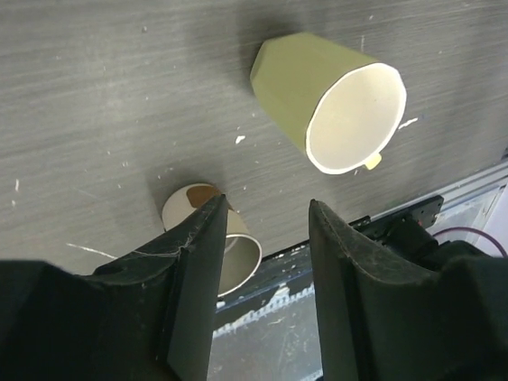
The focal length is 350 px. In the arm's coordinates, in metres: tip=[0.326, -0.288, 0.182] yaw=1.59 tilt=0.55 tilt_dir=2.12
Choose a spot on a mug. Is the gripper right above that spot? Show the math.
Mug: pixel (337, 100)
Going straight down, the gripper lands at: (166, 74)
Offset right in the picture ≈ 0.106 m
Offset up in the picture ≈ -0.011 m
Picture right, in the arm's axes = (cos(yaw), sin(yaw)) = (cos(1.59), sin(1.59)) = (-0.019, 1.000)
Picture up, in the arm's axes = (-sin(yaw), cos(yaw)) = (-1.000, -0.019)
Move = offset right * picture right + offset up * picture up = 0.106 * (-0.019, 1.000) + (-0.011) * (-1.000, -0.019) = (0.009, 0.106) m
Target = tip + move = (0.326, -0.288) + (0.009, 0.106) = (0.335, -0.182) m
Length of the move = sqrt(0.009^2 + 0.106^2) = 0.106 m
Lined up (within 0.02 m)? 0.106 >= 0.02, so no
